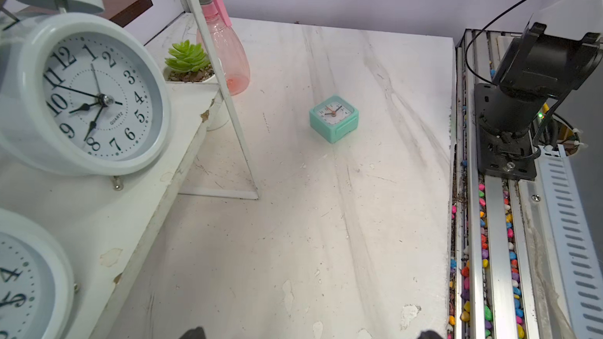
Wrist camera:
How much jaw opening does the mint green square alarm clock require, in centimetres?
7.1
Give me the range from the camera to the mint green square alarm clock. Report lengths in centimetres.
42.1
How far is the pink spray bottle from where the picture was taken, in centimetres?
46.7
